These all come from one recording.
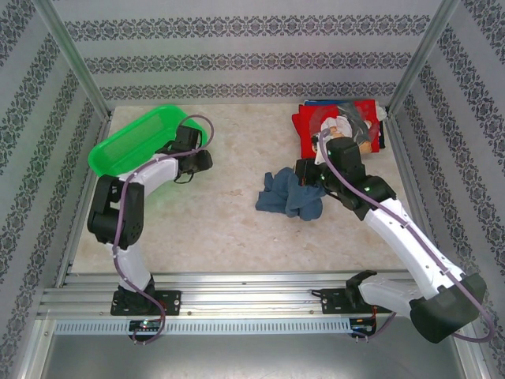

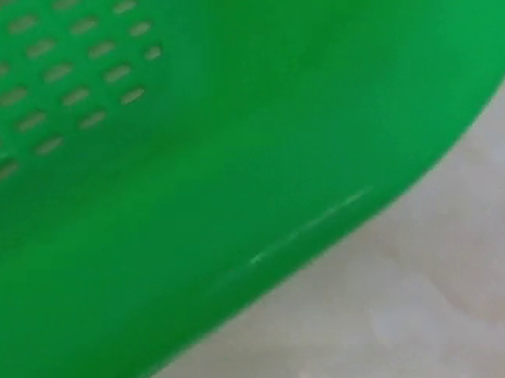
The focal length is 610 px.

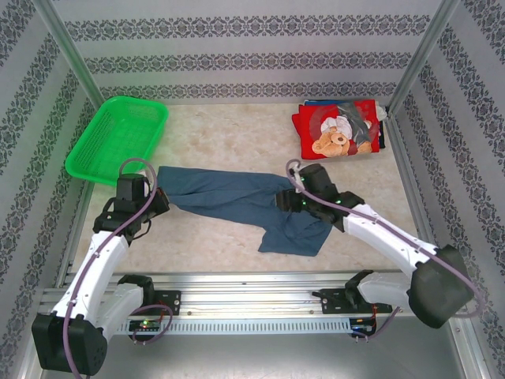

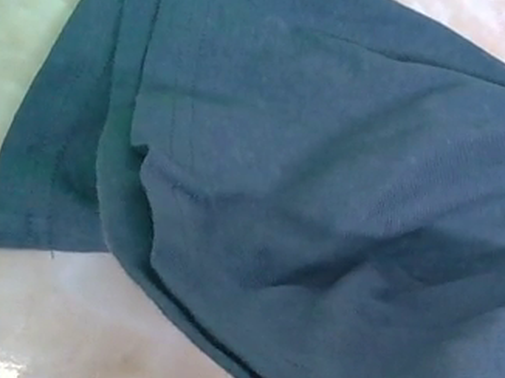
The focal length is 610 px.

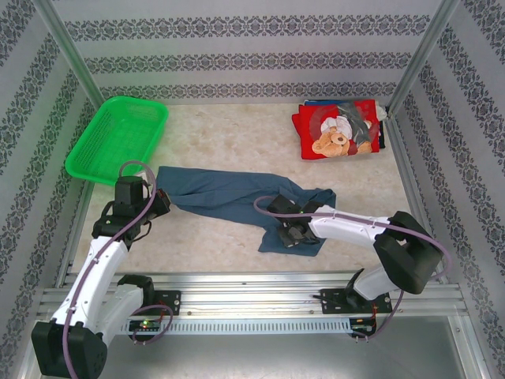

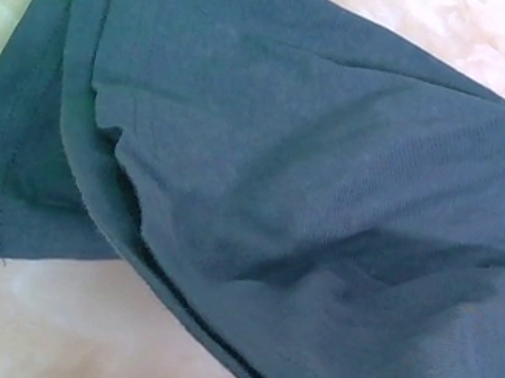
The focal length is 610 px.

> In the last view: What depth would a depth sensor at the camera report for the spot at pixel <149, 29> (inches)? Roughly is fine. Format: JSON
{"estimate_in": 10}
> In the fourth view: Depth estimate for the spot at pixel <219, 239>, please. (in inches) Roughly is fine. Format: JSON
{"estimate_in": 9}
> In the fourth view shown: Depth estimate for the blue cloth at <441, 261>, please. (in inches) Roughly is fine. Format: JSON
{"estimate_in": 10}
